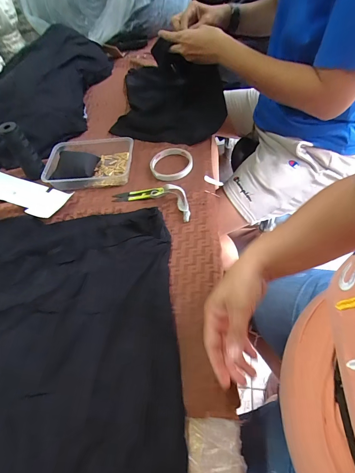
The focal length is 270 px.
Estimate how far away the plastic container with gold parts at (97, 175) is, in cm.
56.7
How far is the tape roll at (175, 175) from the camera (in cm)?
55.6
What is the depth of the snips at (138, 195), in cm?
51.5
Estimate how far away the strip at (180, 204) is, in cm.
48.6
